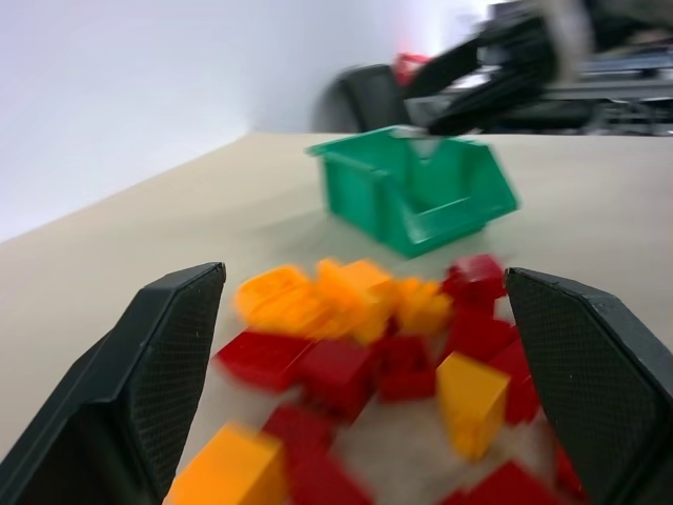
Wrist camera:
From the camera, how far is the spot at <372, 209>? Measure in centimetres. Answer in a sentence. From where the picture was taken, the spot at <372, 209> is about 37.0 centimetres away.
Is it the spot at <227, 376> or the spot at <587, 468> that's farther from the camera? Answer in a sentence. For the spot at <227, 376> versus the spot at <587, 468>, the deeper object is the spot at <227, 376>.
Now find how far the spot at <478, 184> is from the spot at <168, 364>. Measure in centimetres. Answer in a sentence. The 3D distance between the spot at <168, 364> and the spot at <478, 184> comes to 35.3 centimetres.
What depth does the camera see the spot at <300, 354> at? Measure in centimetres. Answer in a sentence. In this image, the depth of the spot at <300, 354> is roughly 22.1 centimetres.
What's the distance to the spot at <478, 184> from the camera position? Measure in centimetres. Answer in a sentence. The camera is separated from the spot at <478, 184> by 37.4 centimetres.
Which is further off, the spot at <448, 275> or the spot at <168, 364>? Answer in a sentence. Seen from the camera, of the spot at <448, 275> and the spot at <168, 364> the further one is the spot at <448, 275>.
